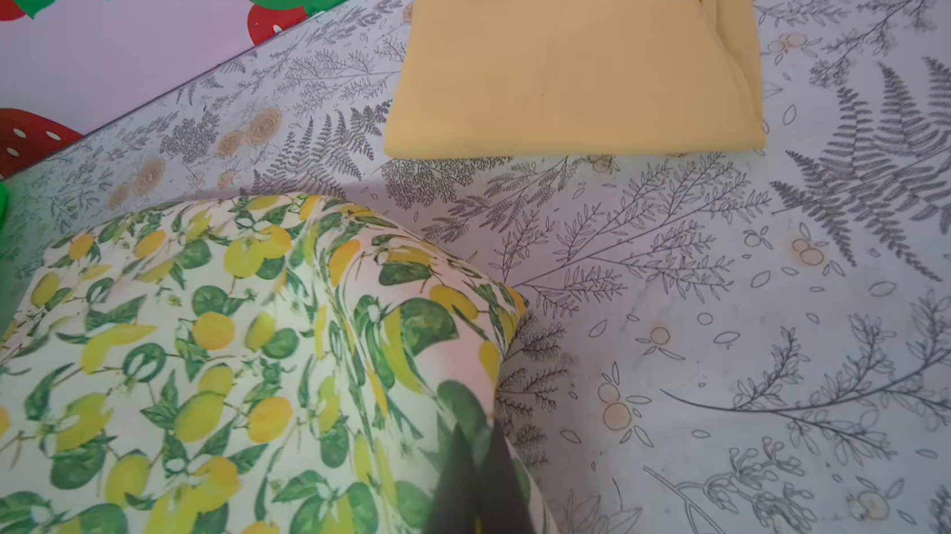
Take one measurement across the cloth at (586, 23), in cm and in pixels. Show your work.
Actual size ≈ 22.9 cm
Edges: (411, 27), (754, 21)
Apparent size = √((754 - 411)² + (27 - 21)²) = 343 px
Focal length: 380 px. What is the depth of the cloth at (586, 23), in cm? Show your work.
Depth = focal length · actual size / apparent size = 380 · 22.9 / 343 = 25.4 cm
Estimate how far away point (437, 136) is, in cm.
25.5
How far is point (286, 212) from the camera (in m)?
0.271
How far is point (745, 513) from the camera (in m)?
0.160
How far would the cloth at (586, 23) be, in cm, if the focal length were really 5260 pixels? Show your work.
Depth = focal length · actual size / apparent size = 5260 · 22.9 / 343 = 351.2 cm
